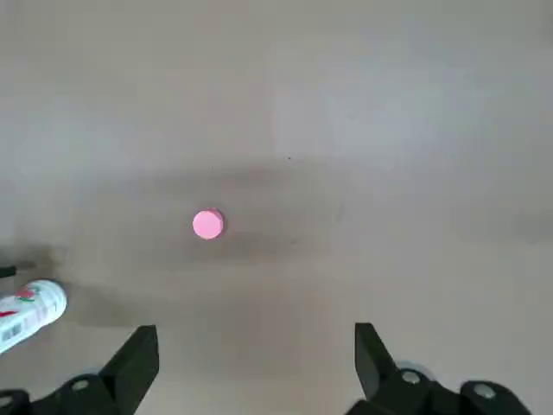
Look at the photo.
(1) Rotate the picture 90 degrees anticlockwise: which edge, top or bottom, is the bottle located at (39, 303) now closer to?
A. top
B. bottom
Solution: B.
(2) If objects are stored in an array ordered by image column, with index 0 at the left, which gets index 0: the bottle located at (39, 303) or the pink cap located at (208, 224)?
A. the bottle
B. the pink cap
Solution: A.
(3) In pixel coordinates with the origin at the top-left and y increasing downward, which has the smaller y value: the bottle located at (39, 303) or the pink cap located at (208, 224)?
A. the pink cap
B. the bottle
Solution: A.
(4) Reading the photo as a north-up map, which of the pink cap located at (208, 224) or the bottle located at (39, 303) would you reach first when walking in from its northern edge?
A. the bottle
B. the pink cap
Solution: B.
